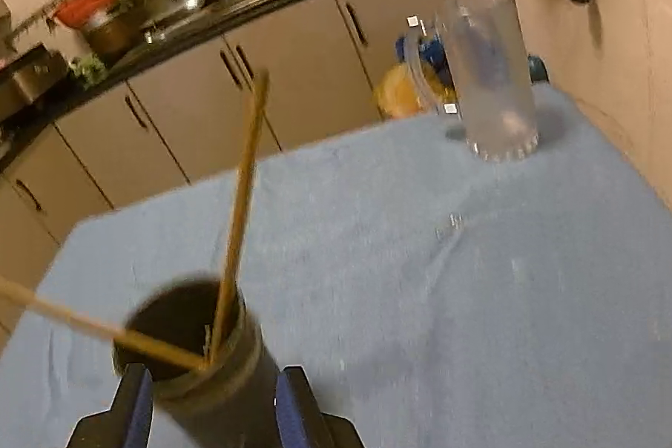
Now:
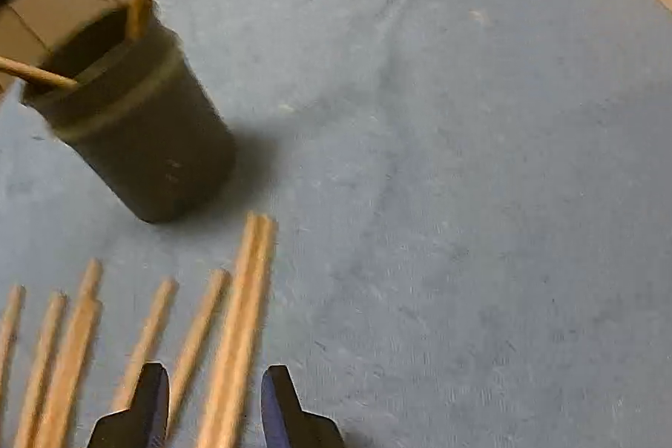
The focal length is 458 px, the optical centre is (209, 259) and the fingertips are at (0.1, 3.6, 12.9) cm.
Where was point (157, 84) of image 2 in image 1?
[245, 376]
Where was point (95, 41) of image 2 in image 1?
[177, 304]
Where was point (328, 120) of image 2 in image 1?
[378, 384]
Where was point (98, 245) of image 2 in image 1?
out of view
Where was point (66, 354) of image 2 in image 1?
out of view
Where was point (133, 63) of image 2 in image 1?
[229, 367]
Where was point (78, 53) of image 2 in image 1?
[161, 313]
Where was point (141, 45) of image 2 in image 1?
[236, 348]
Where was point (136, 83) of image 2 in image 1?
[228, 377]
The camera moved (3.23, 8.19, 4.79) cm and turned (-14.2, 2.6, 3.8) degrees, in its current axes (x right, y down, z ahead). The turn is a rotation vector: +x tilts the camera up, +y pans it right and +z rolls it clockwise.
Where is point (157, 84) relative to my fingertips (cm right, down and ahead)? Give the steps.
In image 1: (245, 376)
Lens distortion: too large to triangulate
Depth: about 19.5 cm
Right of the camera: about -2.3 cm
Down from the camera: about -7.9 cm
From the fingertips = (right, down, depth) - fingertips = (-2.3, -7.9, 19.5) - (0.1, 3.6, 12.9) = (-2.4, -11.5, 6.6) cm
Is that point where the fingertips would close? no
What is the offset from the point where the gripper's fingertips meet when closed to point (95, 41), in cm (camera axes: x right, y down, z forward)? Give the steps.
In image 1: (177, 304)
Lens distortion: too large to triangulate
Depth: about 22.7 cm
Right of the camera: about -6.3 cm
Down from the camera: about -12.0 cm
From the fingertips = (right, down, depth) - fingertips = (-6.3, -12.0, 22.7) - (0.1, 3.6, 12.9) = (-6.4, -15.6, 9.8) cm
Is that point where the fingertips would close? no
